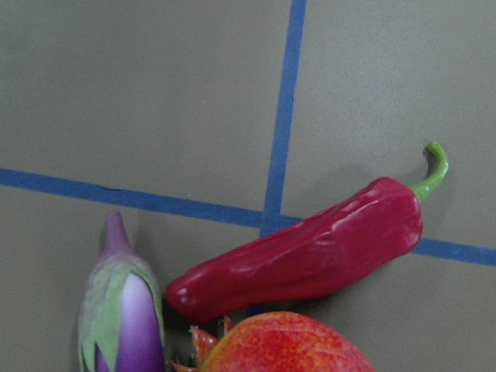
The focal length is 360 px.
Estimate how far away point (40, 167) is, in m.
0.207
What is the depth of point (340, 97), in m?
0.223
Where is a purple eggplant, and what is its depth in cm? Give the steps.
Position in the image: (121, 323)
Edge pixels: (86, 291), (160, 291)
Span in pixels = 160 − 86 = 74 px
Real span ≈ 3.4 cm
Distance from the camera = focal length × real span ÷ span in pixels = 360 × 3.4 ÷ 74 = 16.5 cm
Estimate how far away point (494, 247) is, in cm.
20.6
